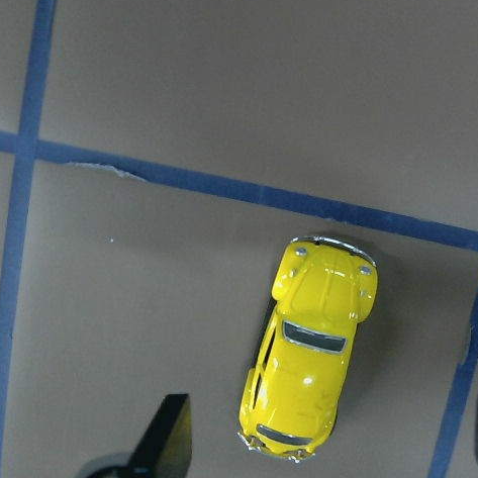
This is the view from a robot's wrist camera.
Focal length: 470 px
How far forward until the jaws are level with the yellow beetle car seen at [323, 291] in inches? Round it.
Around 2 in
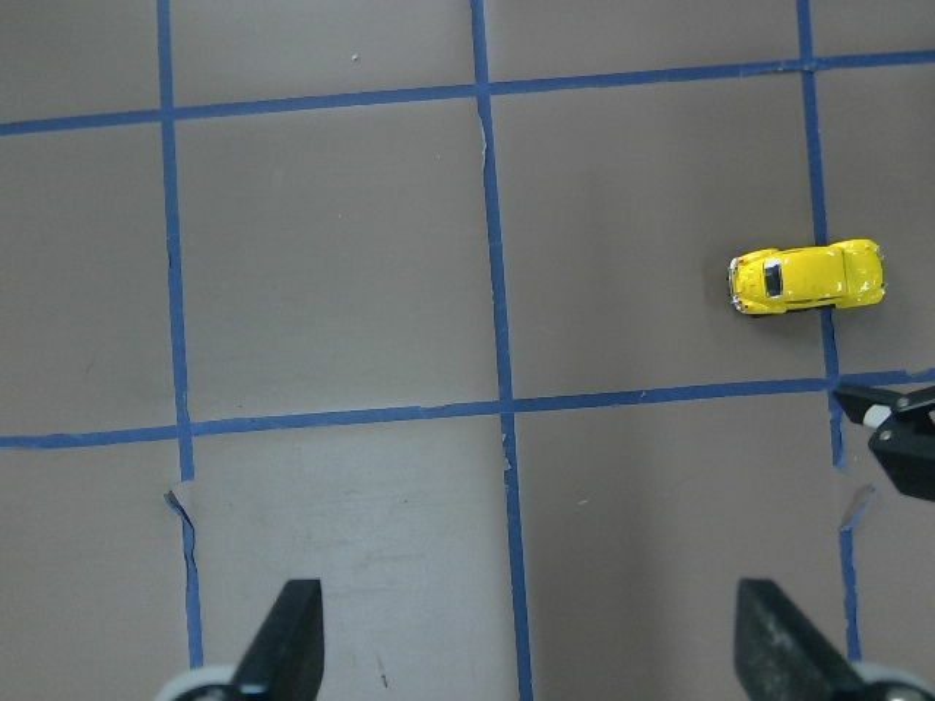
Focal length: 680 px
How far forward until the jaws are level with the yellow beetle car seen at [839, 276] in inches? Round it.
Around 12 in
